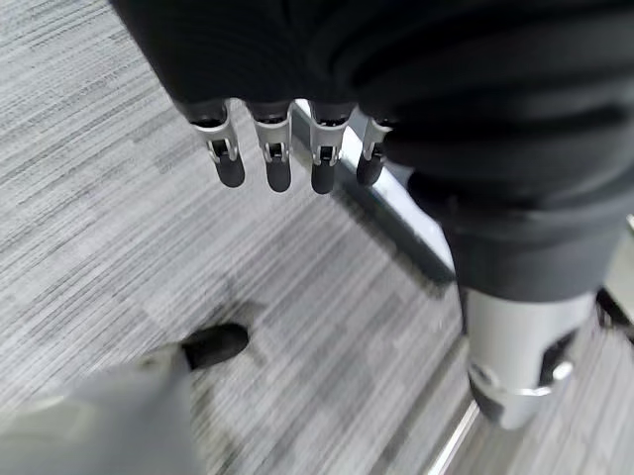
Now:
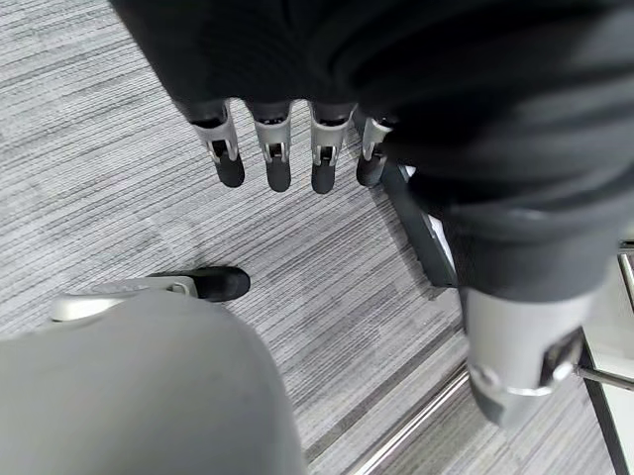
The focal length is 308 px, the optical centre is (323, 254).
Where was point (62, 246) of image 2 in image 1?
[49, 350]
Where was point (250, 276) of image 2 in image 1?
[245, 328]
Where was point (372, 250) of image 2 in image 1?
[364, 266]
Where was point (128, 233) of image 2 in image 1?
[111, 318]
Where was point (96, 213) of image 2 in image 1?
[76, 307]
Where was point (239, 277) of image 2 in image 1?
[234, 332]
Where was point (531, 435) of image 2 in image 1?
[589, 411]
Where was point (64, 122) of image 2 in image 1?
[26, 227]
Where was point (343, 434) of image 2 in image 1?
[389, 468]
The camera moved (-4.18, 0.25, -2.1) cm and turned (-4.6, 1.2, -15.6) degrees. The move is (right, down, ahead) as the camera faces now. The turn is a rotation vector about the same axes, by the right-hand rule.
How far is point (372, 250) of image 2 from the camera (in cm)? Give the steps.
In image 1: (364, 266)
Lens distortion: small
Without the rotation = (364, 266) rotated by (4.6, -1.2, 15.6) degrees = (356, 251)
Parallax in x = 356 - 372 = -16 px
Pixels from centre = 356 - 323 = 33 px
Depth = (focal length * move right - pixels from centre * move ahead) / parallax = (308 * (-4.18) - 33 * (-2.1)) / (-16) = (-1287.44 - (-69.3)) / (-16) = -1218.14 / (-16) = 76.1 cm
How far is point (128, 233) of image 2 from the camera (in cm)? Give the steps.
In image 1: (111, 318)
Lens distortion: small
Without the rotation = (111, 318) rotated by (4.6, -1.2, 15.6) degrees = (96, 233)
Parallax in x = 96 - 128 = -32 px
Pixels from centre = 96 - 323 = -227 px
Depth = (focal length * move right - pixels from centre * move ahead) / parallax = (308 * (-4.18) - (-227) * (-2.1)) / (-32) = (-1287.44 - 476.7) / (-32) = -1764.14 / (-32) = 55.1 cm
